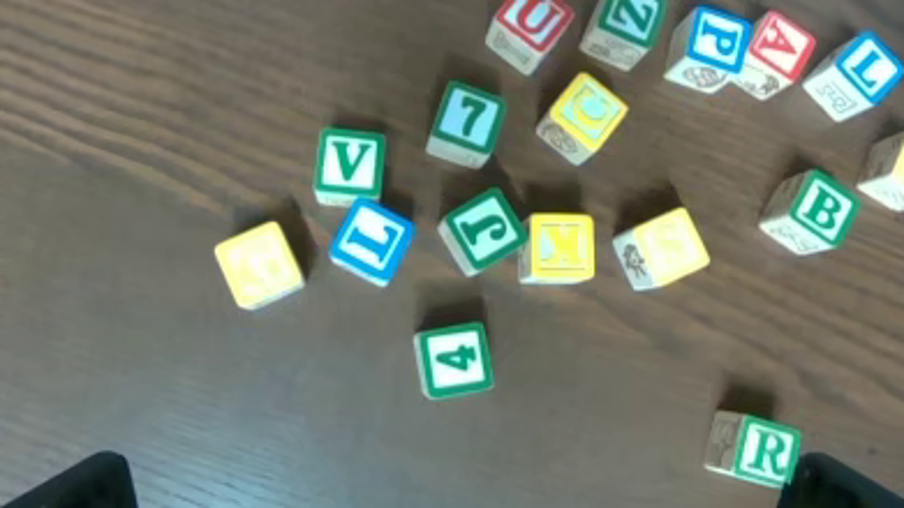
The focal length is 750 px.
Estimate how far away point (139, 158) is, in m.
0.363
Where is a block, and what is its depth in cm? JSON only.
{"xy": [255, 257], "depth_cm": 33.3}
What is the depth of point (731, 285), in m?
0.390
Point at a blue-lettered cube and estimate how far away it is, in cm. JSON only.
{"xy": [373, 238], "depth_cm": 34.1}
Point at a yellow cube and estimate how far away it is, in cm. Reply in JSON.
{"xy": [558, 262], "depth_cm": 34.9}
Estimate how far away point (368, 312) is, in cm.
36.5
